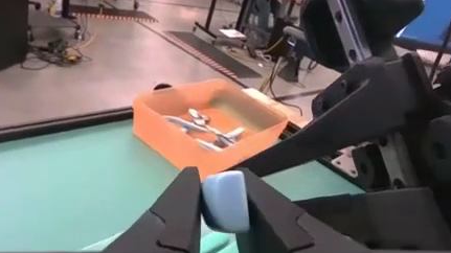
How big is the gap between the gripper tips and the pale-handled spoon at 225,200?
2.4 centimetres
